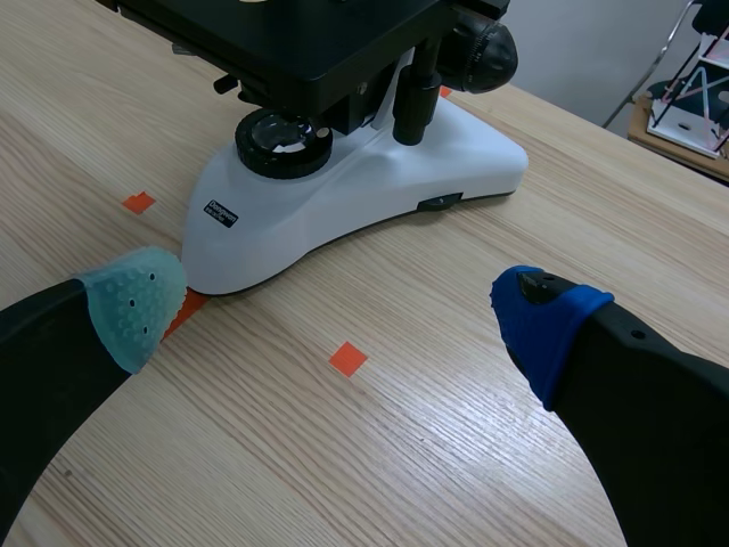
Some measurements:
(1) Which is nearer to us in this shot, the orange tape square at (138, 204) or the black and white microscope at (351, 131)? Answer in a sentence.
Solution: The black and white microscope is nearer the lens.
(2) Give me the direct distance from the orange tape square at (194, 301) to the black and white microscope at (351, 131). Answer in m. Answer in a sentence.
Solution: My estimate is 0.161 m.
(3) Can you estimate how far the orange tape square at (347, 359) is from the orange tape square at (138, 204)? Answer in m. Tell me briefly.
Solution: ~0.213 m
